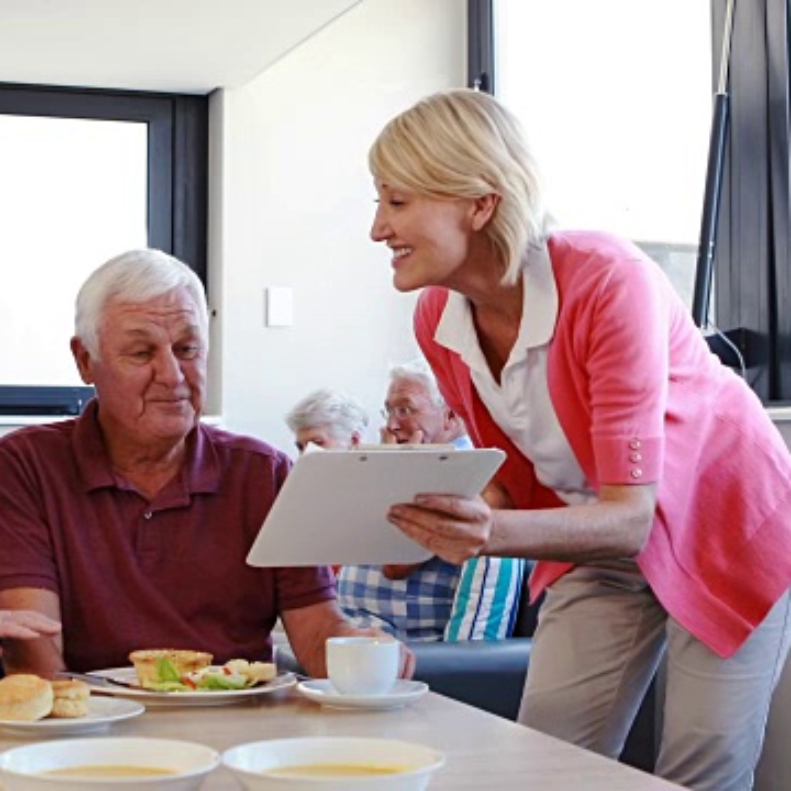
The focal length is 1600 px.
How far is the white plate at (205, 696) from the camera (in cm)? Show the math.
Edge pixels: (87, 682), (292, 688)
Actual size ≈ 21.7 cm
Apparent size = √((292 - 87)² + (688 - 682)²) = 205 px
Depth = focal length × actual size / apparent size = 1600 × 21.7 / 205 = 169.4 cm
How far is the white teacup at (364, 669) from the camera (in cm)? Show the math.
Edge pixels: (326, 665), (402, 665)
Actual size ≈ 8.0 cm
Apparent size = 402 - 326 = 76 px
Depth = focal length × actual size / apparent size = 1600 × 8.0 / 76 = 168.4 cm
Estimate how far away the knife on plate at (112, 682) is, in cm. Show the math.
Edge pixels: (61, 675), (145, 687)
Actual size ≈ 9.5 cm
Apparent size = √((145 - 61)² + (687 - 675)²) = 85 px
Depth = focal length × actual size / apparent size = 1600 × 9.5 / 85 = 178.8 cm
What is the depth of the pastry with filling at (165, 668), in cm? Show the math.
Edge pixels: (129, 659), (213, 659)
Actual size ≈ 9.2 cm
Apparent size = 213 - 129 = 84 px
Depth = focal length × actual size / apparent size = 1600 × 9.2 / 84 = 175.2 cm
